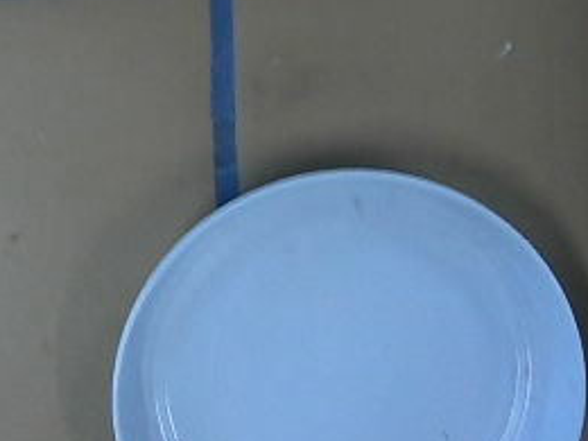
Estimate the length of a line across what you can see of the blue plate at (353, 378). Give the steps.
Physical size ≈ 20.0 cm
Edge pixels: (114, 393), (584, 393)
Apparent size = 584 − 114 = 470 px
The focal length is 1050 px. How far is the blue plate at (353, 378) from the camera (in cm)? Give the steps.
Distance from the camera = focal length × physical size ÷ apparent size = 1050 × 20.0 ÷ 470 = 44.7 cm
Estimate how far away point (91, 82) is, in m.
0.449
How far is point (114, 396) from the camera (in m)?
0.445
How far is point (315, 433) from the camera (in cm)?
46.9
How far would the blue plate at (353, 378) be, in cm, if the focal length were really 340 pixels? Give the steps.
Distance from the camera = focal length × physical size ÷ apparent size = 340 × 20.0 ÷ 470 = 14.5 cm
